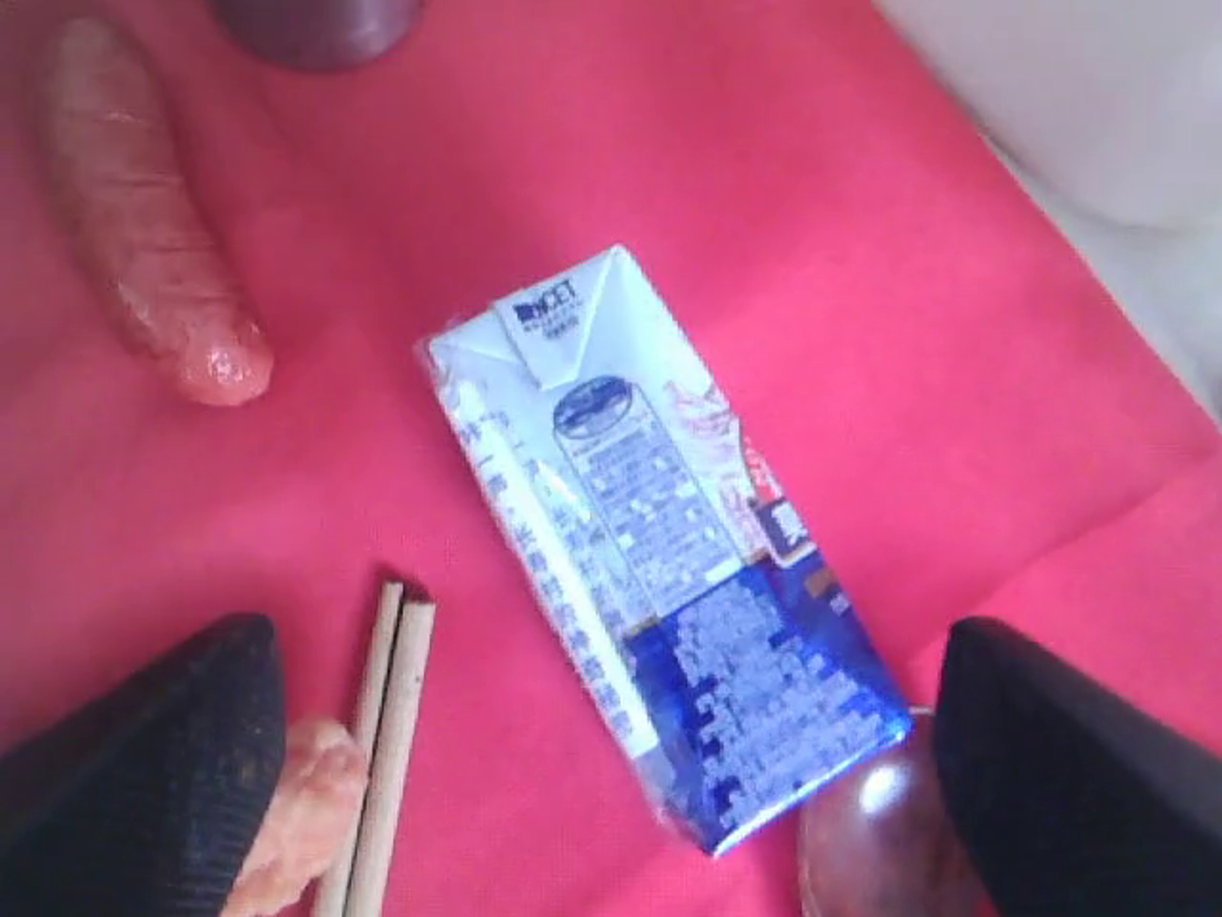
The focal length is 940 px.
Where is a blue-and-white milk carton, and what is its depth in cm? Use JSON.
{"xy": [650, 537], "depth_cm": 16.5}
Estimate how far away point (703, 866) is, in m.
0.197
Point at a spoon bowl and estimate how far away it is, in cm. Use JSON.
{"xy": [888, 849], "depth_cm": 19.3}
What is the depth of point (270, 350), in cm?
21.2
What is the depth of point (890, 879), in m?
0.192
